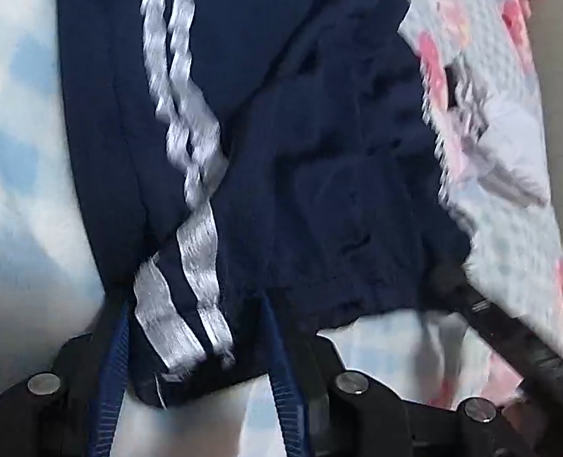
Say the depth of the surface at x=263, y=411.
0.162 meters
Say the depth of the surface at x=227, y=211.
0.129 meters
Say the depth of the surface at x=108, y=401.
0.079 meters
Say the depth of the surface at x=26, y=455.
0.053 meters
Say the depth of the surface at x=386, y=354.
0.246 meters
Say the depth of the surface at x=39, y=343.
0.090 meters
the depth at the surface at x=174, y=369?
0.109 meters
